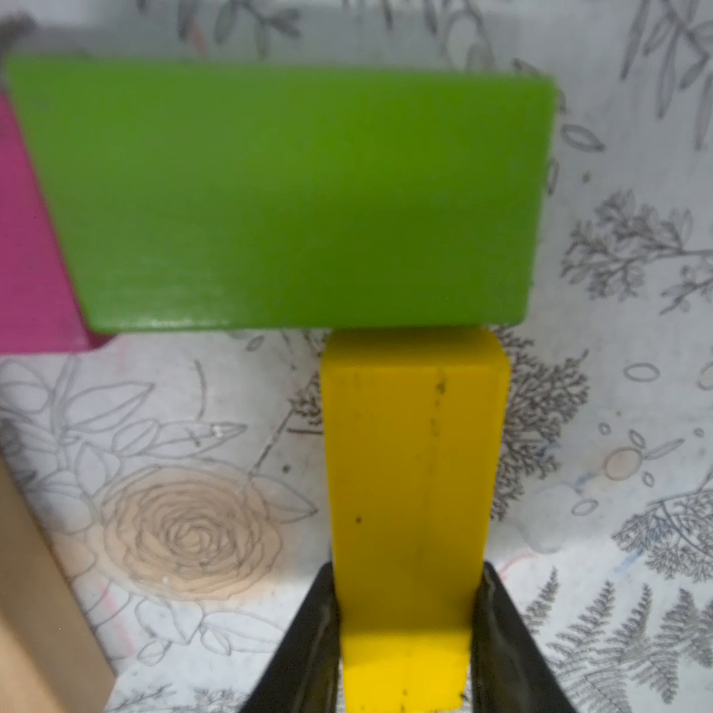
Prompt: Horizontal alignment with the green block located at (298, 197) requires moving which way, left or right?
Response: left

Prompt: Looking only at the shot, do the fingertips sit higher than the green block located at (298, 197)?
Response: no

